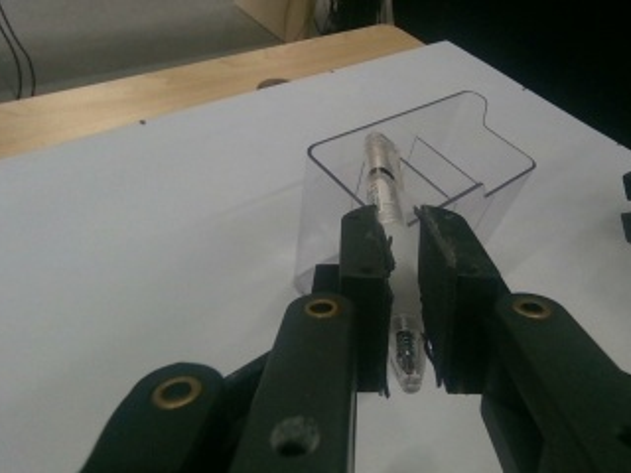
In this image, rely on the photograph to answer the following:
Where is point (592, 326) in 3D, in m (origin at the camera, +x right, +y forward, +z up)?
(0.185, 0.269, -0.060)

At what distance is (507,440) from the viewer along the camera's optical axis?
0.07 meters

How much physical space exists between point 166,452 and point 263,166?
11.80 inches

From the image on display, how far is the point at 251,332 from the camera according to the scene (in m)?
0.24

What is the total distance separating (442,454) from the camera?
0.684ft

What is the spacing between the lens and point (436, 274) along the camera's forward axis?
8.5 centimetres

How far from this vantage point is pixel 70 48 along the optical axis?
5.228ft

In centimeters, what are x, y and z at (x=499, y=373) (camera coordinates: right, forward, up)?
(3.3, 7.3, -2.4)

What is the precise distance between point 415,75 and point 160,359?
1.282 feet

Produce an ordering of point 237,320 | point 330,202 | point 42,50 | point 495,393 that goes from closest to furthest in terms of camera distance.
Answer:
point 495,393 → point 330,202 → point 237,320 → point 42,50

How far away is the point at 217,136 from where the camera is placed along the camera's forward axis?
0.36m

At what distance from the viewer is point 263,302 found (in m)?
0.26

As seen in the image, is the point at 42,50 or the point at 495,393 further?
the point at 42,50

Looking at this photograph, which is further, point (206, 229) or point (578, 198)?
point (578, 198)

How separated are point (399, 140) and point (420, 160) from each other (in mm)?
20

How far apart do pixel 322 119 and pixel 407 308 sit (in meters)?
0.33

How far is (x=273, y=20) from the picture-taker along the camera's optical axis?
72.69 inches
